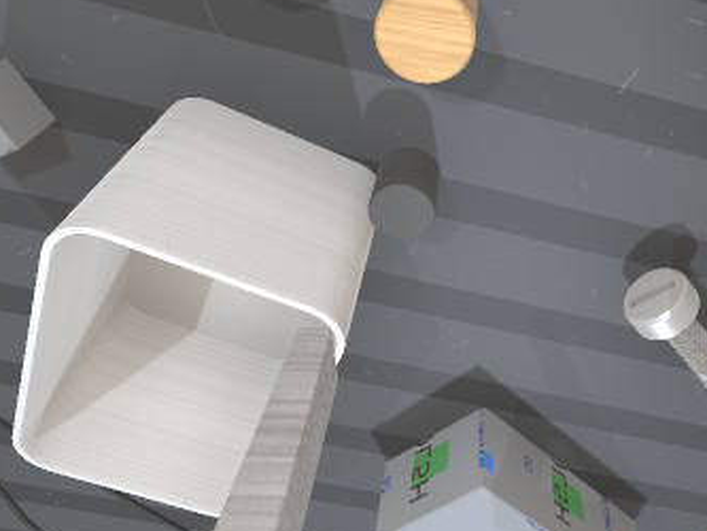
Which object has the greater depth, the bolt at (667,315) or the cylinder at (427,22)?
the bolt
Which object has the greater depth, the spot at (300,103) or the bin at (170,336)?
the bin at (170,336)
Which object has the greater depth, the box at (510,527) or the spot at (22,436)?
the box at (510,527)
